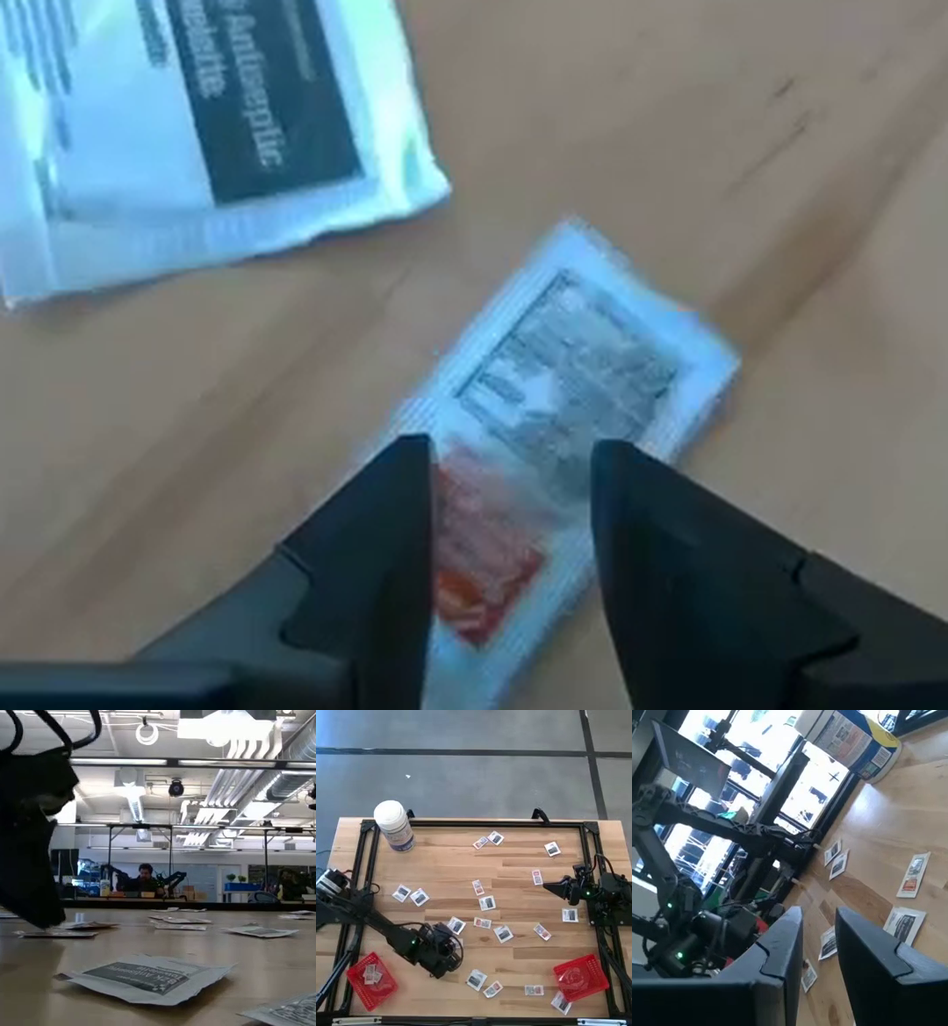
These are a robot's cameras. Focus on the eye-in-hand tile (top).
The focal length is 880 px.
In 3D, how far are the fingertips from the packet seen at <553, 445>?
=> 1.5 centimetres.
